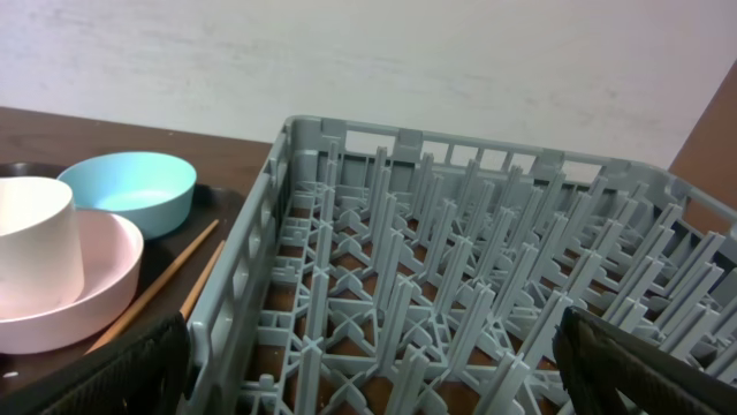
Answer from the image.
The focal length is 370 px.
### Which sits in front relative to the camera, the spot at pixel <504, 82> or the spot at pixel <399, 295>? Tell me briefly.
The spot at pixel <399, 295> is nearer.

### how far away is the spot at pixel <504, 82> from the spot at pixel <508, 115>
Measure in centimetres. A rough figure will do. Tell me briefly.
It's about 5 centimeters.

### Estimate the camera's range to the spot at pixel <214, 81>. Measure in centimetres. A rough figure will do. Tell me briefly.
Maybe 55 centimeters.

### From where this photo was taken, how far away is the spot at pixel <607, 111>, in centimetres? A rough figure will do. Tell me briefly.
Roughly 57 centimeters.

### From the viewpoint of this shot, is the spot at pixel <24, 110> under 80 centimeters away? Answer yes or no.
Yes.

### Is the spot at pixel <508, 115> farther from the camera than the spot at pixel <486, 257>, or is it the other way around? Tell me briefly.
Looks like the spot at pixel <508, 115>.

